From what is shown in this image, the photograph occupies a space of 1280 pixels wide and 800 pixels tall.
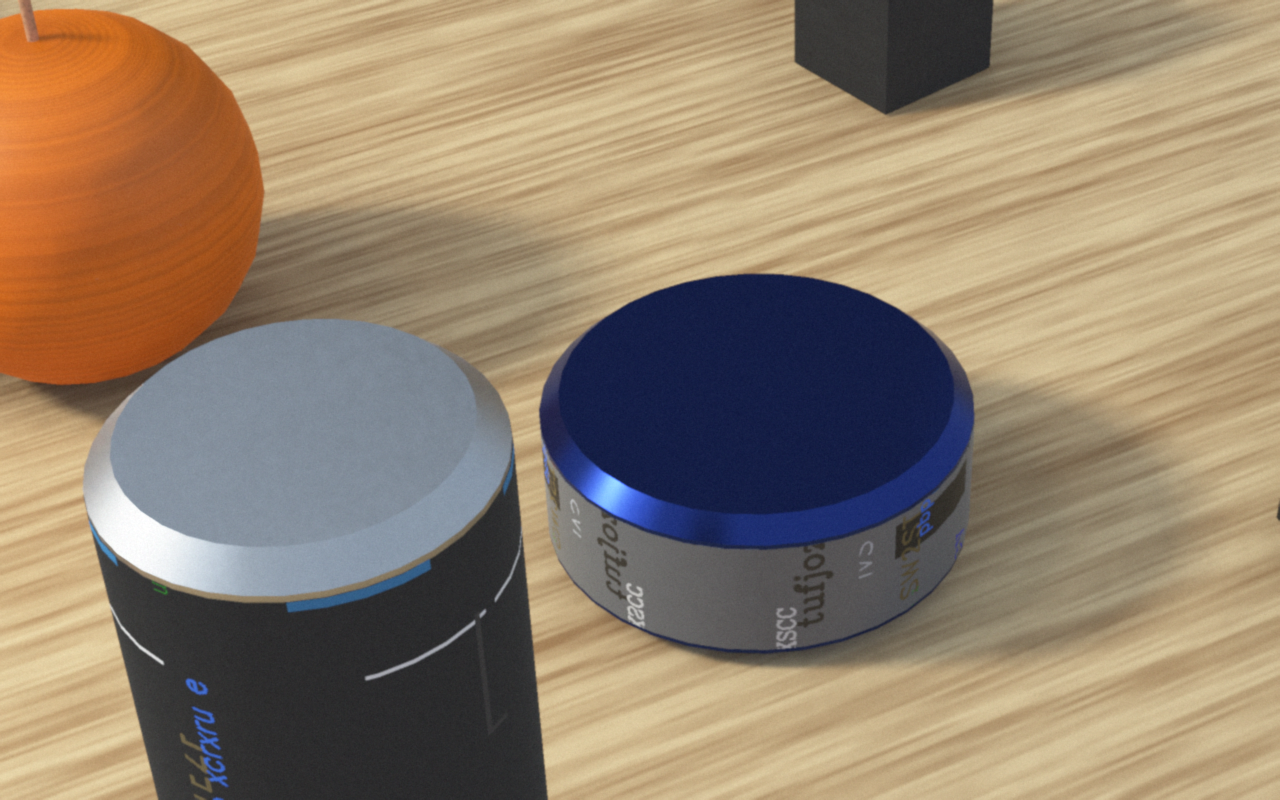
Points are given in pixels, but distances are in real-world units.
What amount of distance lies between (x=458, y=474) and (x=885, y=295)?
0.884 feet

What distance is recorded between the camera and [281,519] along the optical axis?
10.56 inches

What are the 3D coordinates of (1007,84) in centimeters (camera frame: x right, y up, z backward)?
(9.6, 8.3, -60.3)

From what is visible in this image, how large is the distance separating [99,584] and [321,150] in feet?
0.545

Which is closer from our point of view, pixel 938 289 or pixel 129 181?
pixel 129 181

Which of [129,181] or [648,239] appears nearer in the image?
[129,181]

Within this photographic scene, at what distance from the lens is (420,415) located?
283 mm

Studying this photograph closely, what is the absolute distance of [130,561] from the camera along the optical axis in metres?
0.270

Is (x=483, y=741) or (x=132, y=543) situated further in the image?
(x=483, y=741)

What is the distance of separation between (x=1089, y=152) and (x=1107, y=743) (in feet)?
0.667

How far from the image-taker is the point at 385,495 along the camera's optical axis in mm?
271

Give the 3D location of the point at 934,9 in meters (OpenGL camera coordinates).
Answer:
(0.075, 0.099, -0.584)

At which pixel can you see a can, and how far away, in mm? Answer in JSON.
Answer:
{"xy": [757, 462], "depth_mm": 429}

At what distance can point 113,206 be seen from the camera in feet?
1.536

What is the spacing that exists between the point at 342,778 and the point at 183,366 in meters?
0.056

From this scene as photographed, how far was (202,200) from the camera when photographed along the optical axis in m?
0.481

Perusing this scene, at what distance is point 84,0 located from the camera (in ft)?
2.173

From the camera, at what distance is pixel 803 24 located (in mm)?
605
